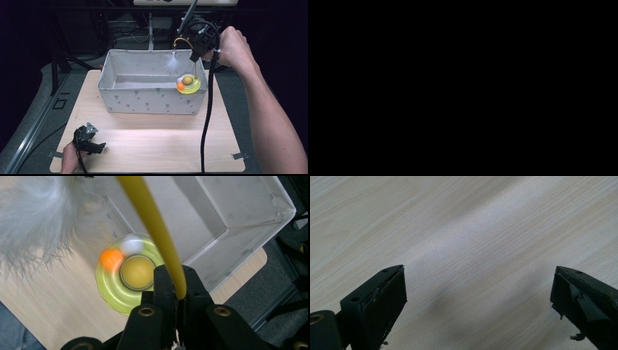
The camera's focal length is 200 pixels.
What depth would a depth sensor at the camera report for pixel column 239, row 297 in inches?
50.9 in

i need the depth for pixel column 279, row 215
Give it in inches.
15.1 in

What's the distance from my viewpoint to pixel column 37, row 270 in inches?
16.9 in

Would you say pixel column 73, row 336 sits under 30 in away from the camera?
yes

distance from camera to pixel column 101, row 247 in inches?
18.2 in

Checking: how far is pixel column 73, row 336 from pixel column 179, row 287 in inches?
17.4 in

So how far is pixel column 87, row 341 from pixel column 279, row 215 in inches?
17.1 in

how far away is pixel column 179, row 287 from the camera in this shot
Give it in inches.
3.2 in

